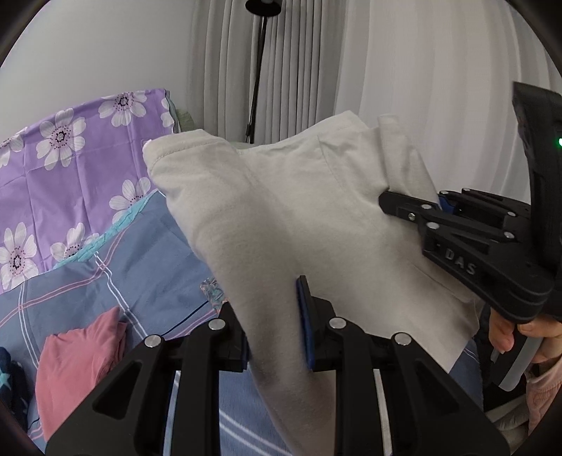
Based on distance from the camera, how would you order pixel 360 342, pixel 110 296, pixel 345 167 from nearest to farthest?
1. pixel 360 342
2. pixel 345 167
3. pixel 110 296

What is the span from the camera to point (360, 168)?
176 millimetres

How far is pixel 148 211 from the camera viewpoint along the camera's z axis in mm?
499

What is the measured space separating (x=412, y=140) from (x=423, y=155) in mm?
65

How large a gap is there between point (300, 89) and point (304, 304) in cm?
83.6

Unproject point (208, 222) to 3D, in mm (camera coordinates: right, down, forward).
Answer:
(-30, -3, 91)

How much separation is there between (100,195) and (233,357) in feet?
2.796

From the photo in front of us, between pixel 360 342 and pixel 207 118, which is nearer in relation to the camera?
pixel 360 342

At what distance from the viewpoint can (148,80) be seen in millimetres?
766

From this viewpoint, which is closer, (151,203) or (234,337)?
(234,337)

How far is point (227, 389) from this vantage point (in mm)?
194

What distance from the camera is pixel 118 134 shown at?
0.637 m

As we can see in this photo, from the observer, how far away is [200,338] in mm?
67

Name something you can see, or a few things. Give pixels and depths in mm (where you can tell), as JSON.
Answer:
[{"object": "purple floral cover", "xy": [70, 147]}, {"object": "folded pink cloth", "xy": [77, 365]}, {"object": "pink sleeve", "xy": [541, 396]}, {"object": "bed", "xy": [147, 253], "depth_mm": 429}, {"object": "beige garment", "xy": [288, 218]}]

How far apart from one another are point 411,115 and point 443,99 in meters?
0.142

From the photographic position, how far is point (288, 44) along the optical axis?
62.2cm

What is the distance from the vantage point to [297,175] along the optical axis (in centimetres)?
19.7

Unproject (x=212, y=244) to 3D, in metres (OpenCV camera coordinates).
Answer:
(-0.028, 0.006, 0.088)
